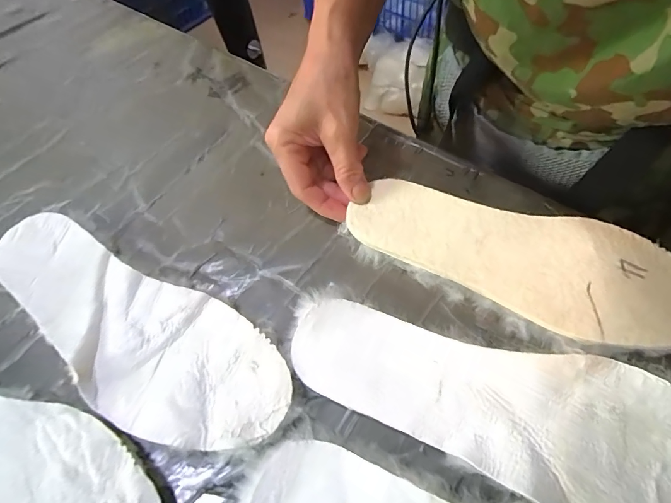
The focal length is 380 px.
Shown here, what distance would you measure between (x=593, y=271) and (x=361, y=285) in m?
0.159

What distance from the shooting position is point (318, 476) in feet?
0.687

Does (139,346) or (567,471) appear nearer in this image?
(567,471)

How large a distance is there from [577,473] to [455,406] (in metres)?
0.069

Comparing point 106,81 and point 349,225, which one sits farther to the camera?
point 106,81

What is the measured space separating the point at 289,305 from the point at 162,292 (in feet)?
0.288

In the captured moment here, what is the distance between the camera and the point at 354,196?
11.60 inches

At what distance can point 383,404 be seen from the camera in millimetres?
227

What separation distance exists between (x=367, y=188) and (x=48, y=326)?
23.7 cm

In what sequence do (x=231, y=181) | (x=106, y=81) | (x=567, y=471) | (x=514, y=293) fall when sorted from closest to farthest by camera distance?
(x=567, y=471) < (x=514, y=293) < (x=231, y=181) < (x=106, y=81)

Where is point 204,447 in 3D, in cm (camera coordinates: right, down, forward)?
(-7.3, 11.1, 22.6)

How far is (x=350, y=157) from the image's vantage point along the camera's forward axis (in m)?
0.281

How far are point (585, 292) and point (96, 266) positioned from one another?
0.339 metres

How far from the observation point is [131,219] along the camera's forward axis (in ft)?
1.092

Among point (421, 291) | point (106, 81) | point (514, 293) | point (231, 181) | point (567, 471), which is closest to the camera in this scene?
point (567, 471)

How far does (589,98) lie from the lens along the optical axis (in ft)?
0.682

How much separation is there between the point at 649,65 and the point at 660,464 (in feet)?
0.668

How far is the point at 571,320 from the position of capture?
227 millimetres

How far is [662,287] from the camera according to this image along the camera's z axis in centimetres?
23.5

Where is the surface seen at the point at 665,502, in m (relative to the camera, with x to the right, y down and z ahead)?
(0.169, 0.128, 0.182)

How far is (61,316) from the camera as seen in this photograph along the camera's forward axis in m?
0.274

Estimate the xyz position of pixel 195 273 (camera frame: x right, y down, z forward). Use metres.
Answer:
(-0.104, 0.017, 0.301)

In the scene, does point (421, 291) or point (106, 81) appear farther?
point (106, 81)
